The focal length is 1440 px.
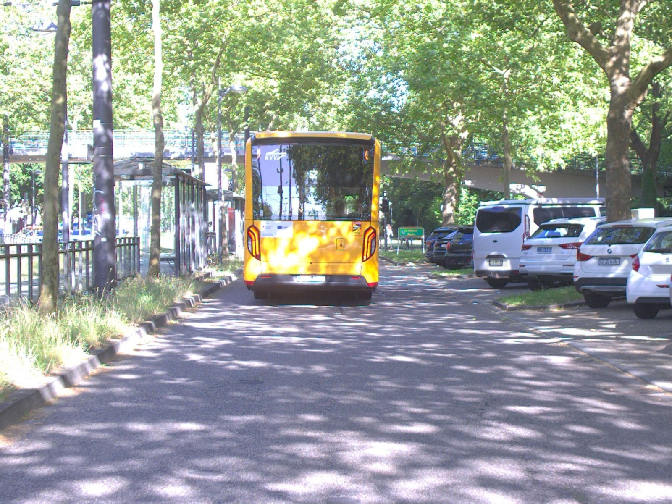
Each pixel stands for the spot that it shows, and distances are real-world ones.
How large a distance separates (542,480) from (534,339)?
10.5 meters

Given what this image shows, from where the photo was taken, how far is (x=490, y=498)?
787 cm

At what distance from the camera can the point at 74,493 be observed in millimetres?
8001

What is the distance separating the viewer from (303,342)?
18.1 metres

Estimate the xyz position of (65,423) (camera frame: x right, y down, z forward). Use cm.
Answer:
(-205, 129, 1086)

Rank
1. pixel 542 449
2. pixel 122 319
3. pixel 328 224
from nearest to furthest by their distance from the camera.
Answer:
pixel 542 449, pixel 122 319, pixel 328 224

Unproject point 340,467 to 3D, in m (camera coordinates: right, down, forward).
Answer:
(0.03, 1.33, 8.98)

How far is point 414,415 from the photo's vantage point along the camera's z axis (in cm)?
1135

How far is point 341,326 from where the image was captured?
20.9 meters

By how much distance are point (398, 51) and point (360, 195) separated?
1821cm

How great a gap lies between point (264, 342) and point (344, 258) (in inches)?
326

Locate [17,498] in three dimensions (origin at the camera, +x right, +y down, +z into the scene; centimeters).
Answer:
(-176, 136, 794)

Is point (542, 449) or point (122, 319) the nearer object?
point (542, 449)

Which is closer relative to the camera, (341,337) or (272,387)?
(272,387)

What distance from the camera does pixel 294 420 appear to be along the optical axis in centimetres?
1089

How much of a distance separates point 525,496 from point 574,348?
381 inches

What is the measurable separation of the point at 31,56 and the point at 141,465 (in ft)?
199

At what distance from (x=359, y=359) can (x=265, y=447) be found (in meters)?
6.37

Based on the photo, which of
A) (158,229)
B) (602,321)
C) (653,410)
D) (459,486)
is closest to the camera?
(459,486)

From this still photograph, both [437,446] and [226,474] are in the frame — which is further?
[437,446]

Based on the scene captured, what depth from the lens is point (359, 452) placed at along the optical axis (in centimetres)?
950

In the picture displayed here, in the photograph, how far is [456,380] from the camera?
45.7 feet

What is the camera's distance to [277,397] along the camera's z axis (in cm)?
1247
